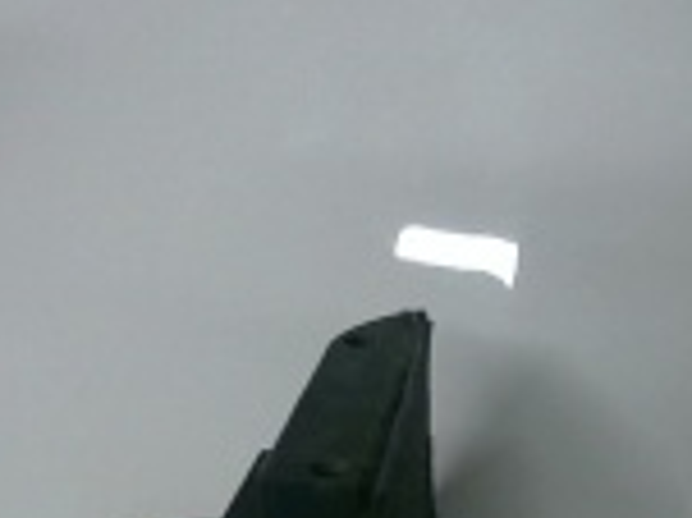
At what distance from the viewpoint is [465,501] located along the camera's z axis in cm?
9.7

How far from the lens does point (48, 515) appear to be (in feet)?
0.481

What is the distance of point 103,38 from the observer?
19.3 cm

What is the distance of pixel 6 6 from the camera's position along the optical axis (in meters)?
0.203

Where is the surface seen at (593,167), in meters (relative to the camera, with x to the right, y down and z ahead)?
(0.029, -0.011, 0.113)

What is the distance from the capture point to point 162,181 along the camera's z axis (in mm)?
176

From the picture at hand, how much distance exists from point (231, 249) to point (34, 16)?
0.071m

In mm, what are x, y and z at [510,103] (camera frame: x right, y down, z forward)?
(22, -21, 133)

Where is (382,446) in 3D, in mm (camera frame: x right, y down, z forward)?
(3, 14, 74)

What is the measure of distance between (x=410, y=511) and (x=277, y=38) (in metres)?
0.111

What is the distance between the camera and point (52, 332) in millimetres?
172

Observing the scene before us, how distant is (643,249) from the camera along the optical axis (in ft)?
0.327

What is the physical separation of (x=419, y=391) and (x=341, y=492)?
0.063 ft

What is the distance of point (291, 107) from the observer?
169 millimetres

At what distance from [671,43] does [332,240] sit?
5.9 cm

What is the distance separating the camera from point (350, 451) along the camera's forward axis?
7.3 cm

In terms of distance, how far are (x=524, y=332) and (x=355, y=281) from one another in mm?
36
